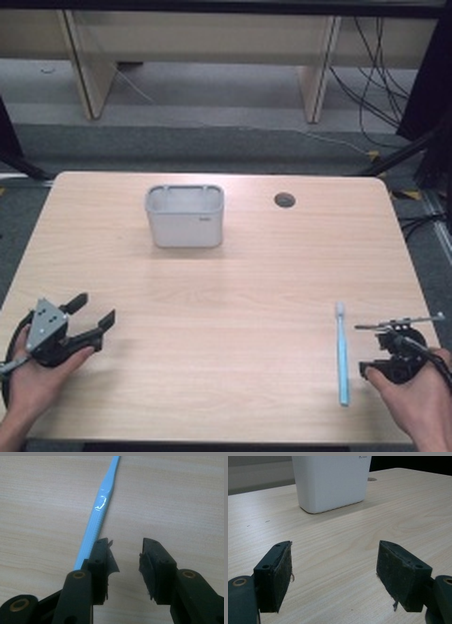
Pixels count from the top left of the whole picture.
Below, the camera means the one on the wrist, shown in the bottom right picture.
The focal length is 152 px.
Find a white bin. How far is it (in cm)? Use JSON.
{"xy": [332, 482], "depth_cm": 26.7}
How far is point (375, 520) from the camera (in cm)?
26.9
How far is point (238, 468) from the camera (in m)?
1.320
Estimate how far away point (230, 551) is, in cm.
20.5
